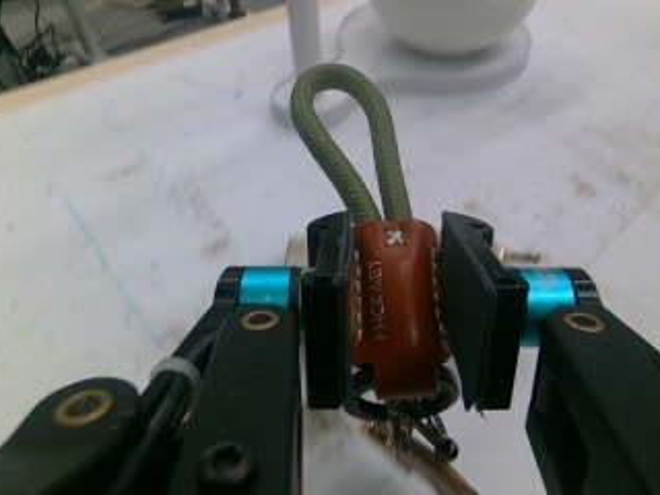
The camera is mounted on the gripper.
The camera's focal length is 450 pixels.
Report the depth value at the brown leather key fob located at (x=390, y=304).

I'd estimate 9.9 centimetres.

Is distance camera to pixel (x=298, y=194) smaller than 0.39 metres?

yes

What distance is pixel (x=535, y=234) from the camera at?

It's about 24.7 centimetres away.

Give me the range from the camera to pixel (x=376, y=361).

The depth is 9.7 centimetres.

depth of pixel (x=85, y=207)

27.9 centimetres, roughly.

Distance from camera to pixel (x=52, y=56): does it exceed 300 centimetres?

no

